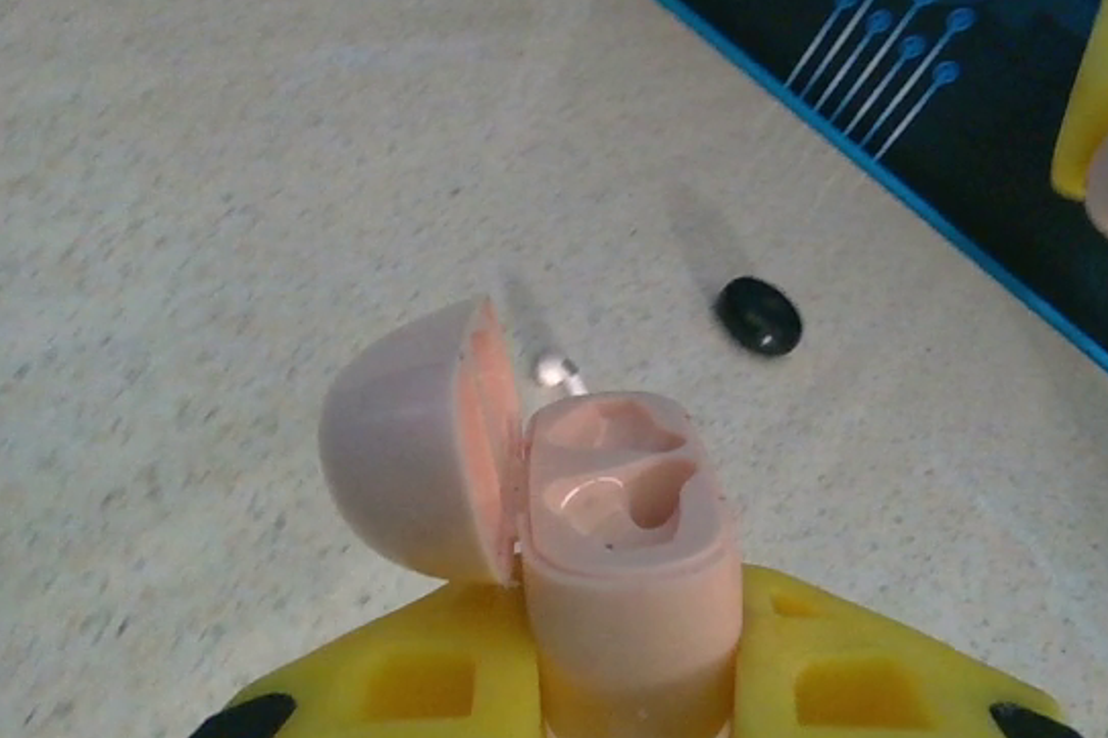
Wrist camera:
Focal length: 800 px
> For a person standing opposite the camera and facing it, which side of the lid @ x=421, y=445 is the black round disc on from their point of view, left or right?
left
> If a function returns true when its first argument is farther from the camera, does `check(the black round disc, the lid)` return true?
yes
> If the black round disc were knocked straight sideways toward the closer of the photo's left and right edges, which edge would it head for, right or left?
right
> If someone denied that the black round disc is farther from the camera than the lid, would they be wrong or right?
wrong
